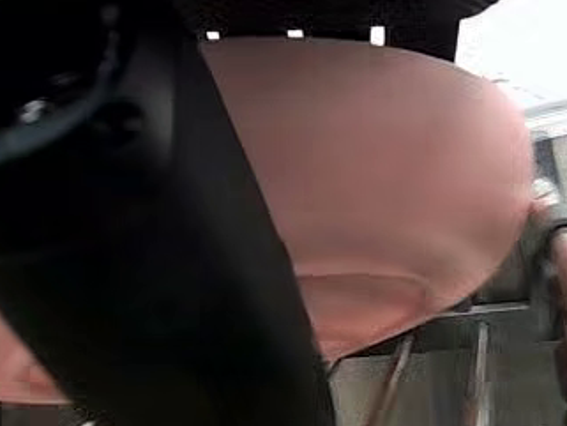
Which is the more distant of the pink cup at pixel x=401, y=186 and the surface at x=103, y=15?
The pink cup at pixel x=401, y=186.
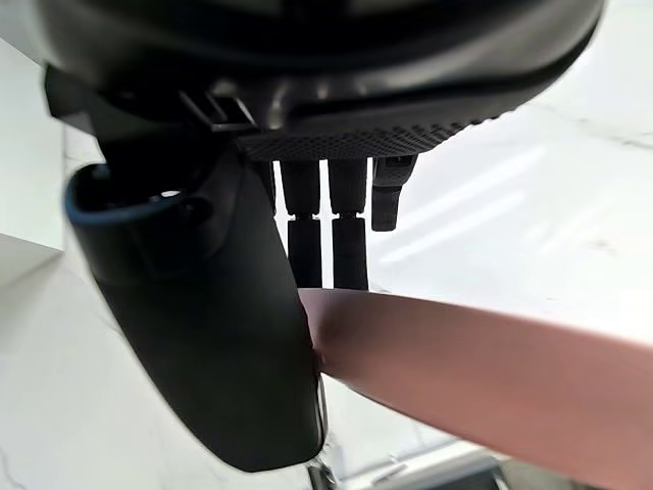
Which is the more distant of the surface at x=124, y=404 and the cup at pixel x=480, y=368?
The surface at x=124, y=404.
